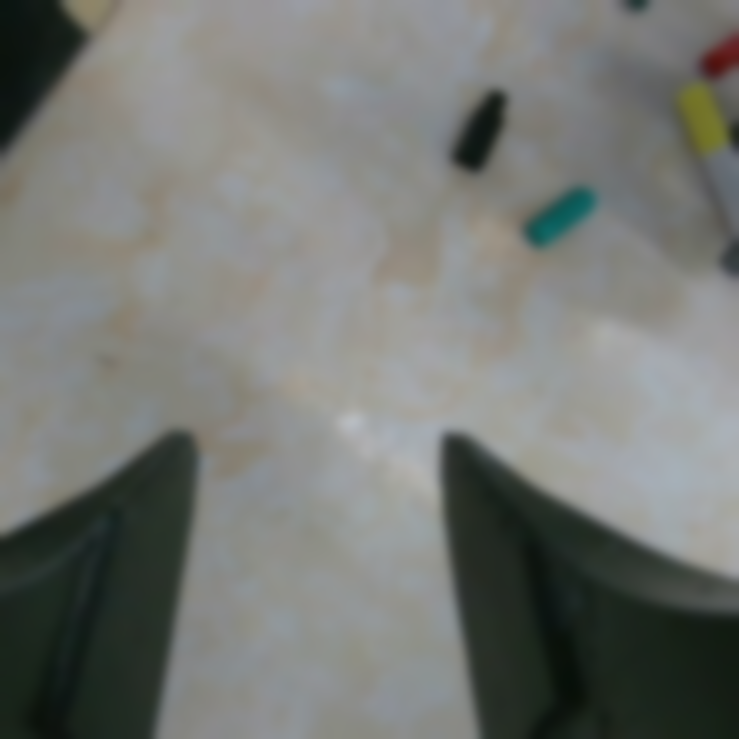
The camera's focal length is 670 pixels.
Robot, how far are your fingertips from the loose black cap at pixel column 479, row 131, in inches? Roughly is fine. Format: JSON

{"answer_in": 8}

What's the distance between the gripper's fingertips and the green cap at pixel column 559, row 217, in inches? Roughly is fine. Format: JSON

{"answer_in": 7}

